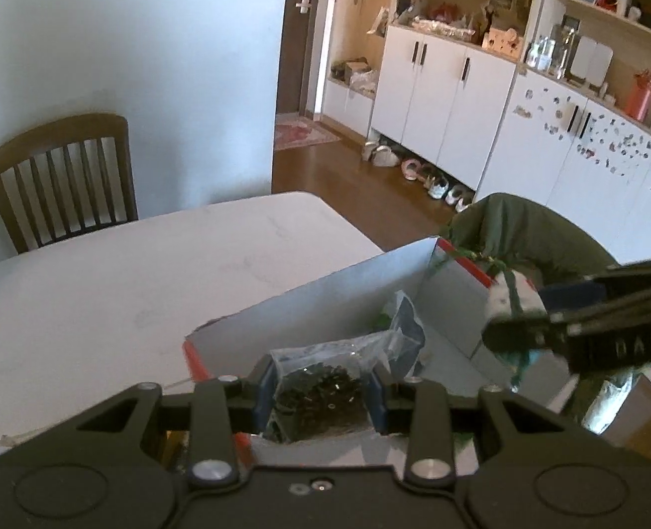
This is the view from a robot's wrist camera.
Input: From where this photo was taken, how far away is point (338, 78) in metres? Round it.
Output: 2.63 m.
Input: How far off is point (212, 11) from whoever took this picture in metres? Round it.
Output: 0.85 m.
Input: I'm trying to tell which is farther from the camera, point (631, 159) or point (125, 281).
Output: Point (631, 159).
